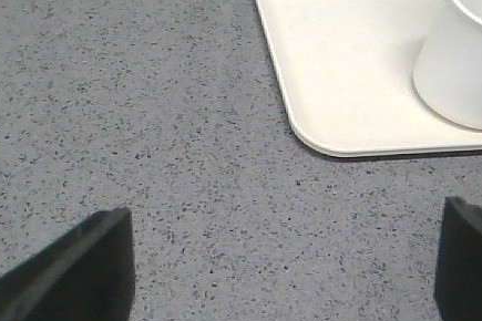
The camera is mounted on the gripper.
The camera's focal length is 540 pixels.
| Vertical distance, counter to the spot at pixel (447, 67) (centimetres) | 4.9 |
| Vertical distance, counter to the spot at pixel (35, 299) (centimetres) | 19.1 |
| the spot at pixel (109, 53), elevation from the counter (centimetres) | 0.0 |
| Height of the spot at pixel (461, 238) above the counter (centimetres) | 18.4 |
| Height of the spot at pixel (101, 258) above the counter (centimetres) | 17.7 |
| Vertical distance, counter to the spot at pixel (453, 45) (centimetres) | 6.7 |
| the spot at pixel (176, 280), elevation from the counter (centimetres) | 0.0 |
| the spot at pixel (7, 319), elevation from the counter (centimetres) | 19.4 |
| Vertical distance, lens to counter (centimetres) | 26.6 |
